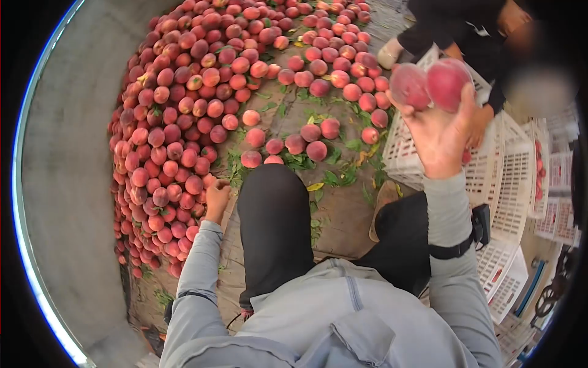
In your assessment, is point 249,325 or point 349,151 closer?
point 249,325

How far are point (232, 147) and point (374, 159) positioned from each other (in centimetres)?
57.4

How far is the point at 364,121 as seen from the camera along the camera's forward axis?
700 mm

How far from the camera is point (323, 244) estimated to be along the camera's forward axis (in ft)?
2.351

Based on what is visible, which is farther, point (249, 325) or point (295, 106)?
point (295, 106)

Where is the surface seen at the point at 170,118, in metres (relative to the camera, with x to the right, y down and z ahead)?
(-0.476, -0.235, 0.544)

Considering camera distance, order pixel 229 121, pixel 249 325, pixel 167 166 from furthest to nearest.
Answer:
pixel 229 121 → pixel 167 166 → pixel 249 325

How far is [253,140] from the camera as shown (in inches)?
26.72

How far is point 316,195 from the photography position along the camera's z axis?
28.00 inches

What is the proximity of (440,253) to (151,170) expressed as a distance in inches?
34.82

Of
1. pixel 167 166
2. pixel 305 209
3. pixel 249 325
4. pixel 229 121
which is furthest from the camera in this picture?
pixel 229 121

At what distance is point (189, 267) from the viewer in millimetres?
314

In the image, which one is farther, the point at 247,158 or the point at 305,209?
the point at 247,158

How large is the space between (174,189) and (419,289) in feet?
2.684

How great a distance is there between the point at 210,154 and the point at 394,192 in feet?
2.464

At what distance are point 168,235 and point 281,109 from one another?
696 millimetres

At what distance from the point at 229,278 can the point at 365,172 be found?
2.455 ft

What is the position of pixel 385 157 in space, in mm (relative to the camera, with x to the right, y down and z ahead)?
(342, -97, 685)

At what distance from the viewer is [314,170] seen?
71.1 cm

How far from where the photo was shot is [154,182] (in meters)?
0.565

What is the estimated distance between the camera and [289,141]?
67.1 cm

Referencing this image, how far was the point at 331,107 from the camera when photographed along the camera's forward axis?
2.337ft

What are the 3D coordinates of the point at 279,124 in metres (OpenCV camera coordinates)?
(-0.079, -0.229, 0.722)
